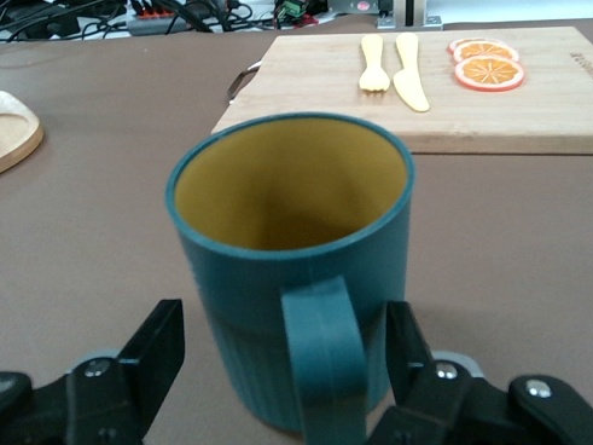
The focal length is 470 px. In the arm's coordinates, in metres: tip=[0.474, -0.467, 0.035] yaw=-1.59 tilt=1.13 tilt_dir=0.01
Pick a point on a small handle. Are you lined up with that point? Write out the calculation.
Small handle: pixel (329, 367)
Where the gripper would land if it went straight down: (296, 406)
Error right in the image ≈ 0.017 m
Error up in the image ≈ -0.039 m (as if seen from straight overhead; perspective puts the point's pixel above the landing spot)
Image right, in the arm's axes = (cos(yaw), sin(yaw)) = (cos(-1.59), sin(-1.59)) = (-0.019, -1.000)
Image up, in the arm's axes = (-sin(yaw), cos(yaw)) = (1.000, -0.019)
Move = error right · image right + error up · image up = 0.017 · (-0.019, -1.000) + (-0.039) · (1.000, -0.019) = (-0.039, -0.016) m
New position = tip + move = (0.474, -0.467) + (-0.039, -0.016) = (0.435, -0.483) m
Length of the move = √((-0.039)² + (-0.016)²) = 0.042 m
Lined up (within 0.02 m)? 0.042 ≥ 0.02, so no
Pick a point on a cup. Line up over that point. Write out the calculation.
Cup: pixel (289, 203)
Where the gripper would land if it went straight down: (296, 406)
Error right in the image ≈ 0.001 m
Error up in the image ≈ 0.062 m
Image right, in the arm's axes = (cos(yaw), sin(yaw)) = (cos(-1.59), sin(-1.59)) = (-0.019, -1.000)
Image up, in the arm's axes = (-sin(yaw), cos(yaw)) = (1.000, -0.019)
Move = error right · image right + error up · image up = 0.001 · (-0.019, -1.000) + 0.062 · (1.000, -0.019) = (0.062, -0.002) m
New position = tip + move = (0.474, -0.467) + (0.062, -0.002) = (0.536, -0.469) m
Length of the move = √(0.062² + (-0.002)²) = 0.062 m
Lined up before moving (within 0.02 m)? 0.062 ≥ 0.02, so no
